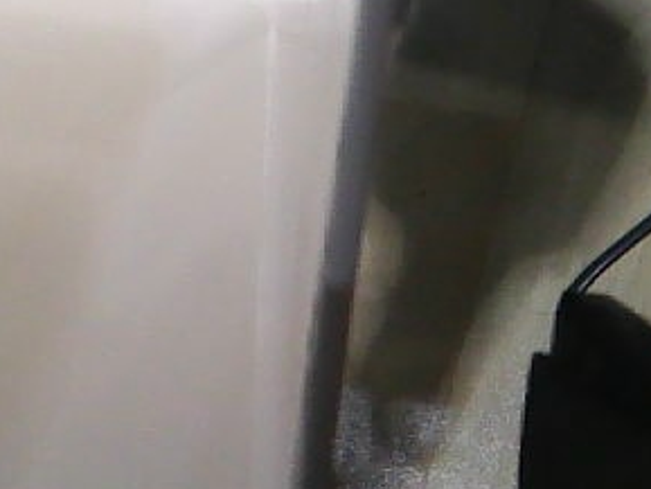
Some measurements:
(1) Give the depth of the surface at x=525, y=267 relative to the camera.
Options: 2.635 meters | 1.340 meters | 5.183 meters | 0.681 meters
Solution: 0.681 meters
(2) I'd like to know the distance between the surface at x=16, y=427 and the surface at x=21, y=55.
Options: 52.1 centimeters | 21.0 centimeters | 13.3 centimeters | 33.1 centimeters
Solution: 21.0 centimeters
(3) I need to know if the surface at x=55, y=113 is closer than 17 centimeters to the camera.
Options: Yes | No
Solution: No
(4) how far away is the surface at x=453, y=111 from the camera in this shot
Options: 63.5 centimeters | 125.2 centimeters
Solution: 63.5 centimeters
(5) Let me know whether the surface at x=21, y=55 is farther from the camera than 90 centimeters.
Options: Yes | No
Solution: No
